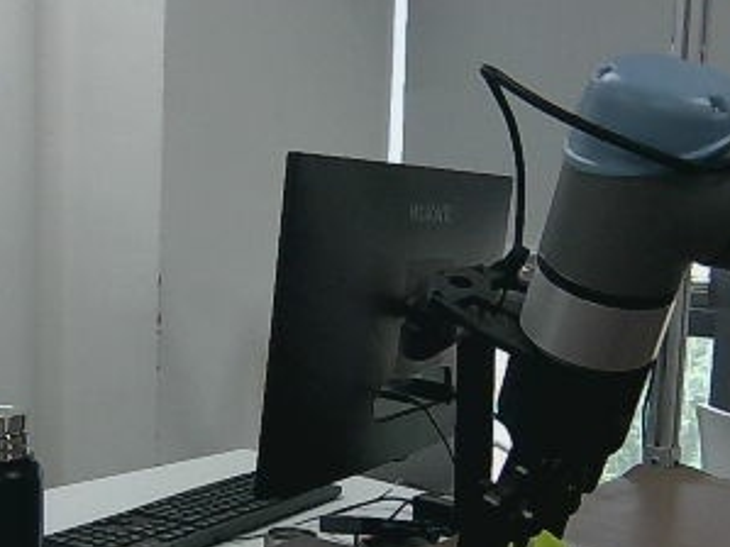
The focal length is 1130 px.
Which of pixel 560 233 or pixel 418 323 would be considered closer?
pixel 560 233

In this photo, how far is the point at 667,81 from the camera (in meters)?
0.528

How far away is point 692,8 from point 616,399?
83.4 centimetres

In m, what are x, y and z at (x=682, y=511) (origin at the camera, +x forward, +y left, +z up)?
(1.150, -0.321, -0.241)

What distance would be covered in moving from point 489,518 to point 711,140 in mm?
241

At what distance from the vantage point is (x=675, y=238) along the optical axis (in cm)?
54.3

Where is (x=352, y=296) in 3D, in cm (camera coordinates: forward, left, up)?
(110.0, 1.2, -2.3)

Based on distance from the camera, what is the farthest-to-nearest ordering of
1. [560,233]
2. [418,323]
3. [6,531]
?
[6,531]
[418,323]
[560,233]

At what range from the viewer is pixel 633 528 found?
3.556 ft

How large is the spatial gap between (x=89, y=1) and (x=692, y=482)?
71.35 inches

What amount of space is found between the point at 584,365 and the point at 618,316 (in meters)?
0.032

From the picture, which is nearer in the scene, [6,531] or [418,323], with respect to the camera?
[418,323]

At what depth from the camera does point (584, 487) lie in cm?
64.1

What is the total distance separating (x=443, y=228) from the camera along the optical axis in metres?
1.250

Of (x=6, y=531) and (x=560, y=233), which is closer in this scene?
(x=560, y=233)

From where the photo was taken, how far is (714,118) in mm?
523

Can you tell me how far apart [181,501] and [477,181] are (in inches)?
21.14

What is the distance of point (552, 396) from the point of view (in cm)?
60.3

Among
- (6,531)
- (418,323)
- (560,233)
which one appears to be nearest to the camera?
(560,233)

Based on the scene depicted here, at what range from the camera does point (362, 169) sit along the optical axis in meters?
1.089

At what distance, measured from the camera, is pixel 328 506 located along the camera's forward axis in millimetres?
1415

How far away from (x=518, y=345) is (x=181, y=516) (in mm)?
823

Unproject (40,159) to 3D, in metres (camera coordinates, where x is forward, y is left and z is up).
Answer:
(2.684, 0.772, 0.270)
